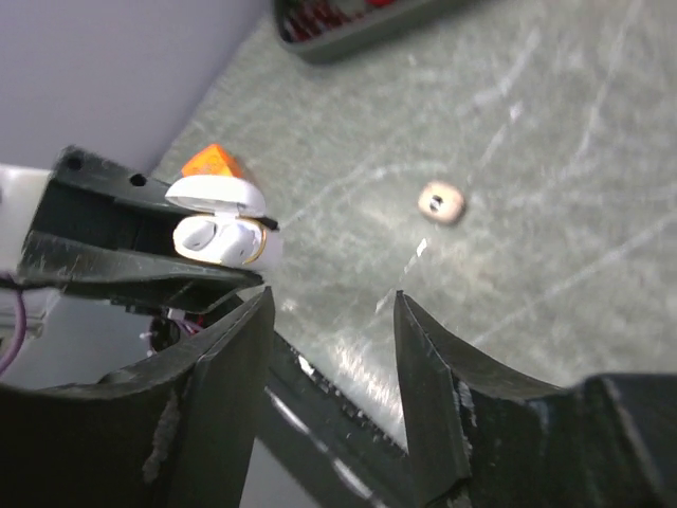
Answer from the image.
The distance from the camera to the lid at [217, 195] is nineteen centimetres.
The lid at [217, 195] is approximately two centimetres in width.
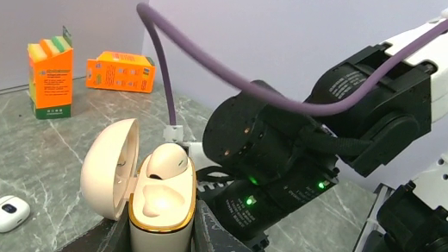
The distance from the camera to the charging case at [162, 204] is twelve centimetres.
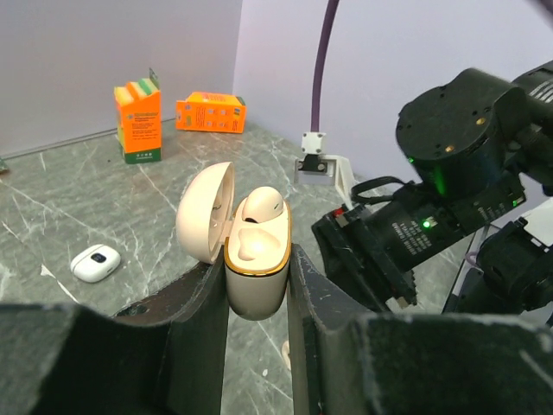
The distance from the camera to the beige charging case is twelve centimetres.
